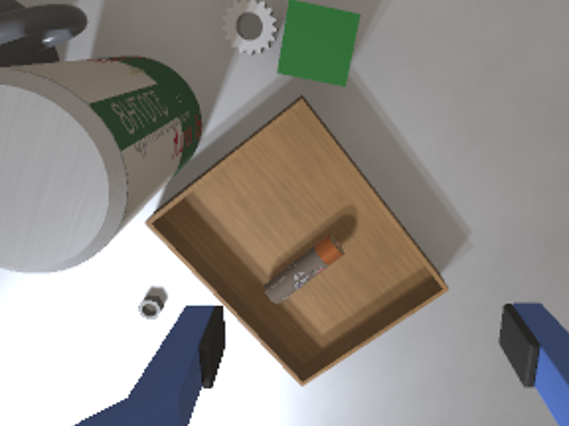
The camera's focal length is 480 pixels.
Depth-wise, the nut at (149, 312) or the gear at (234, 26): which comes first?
The gear.
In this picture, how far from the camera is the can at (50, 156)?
Its depth is about 0.149 meters.
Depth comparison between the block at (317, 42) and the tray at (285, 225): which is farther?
The tray is the more distant one.
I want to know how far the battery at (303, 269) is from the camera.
Roughly 0.275 meters.
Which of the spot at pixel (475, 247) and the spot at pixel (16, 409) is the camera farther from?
The spot at pixel (16, 409) is the more distant one.
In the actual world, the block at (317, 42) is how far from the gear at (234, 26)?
Roughly 0.045 meters in a straight line.
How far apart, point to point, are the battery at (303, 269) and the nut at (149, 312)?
I get 0.102 meters.
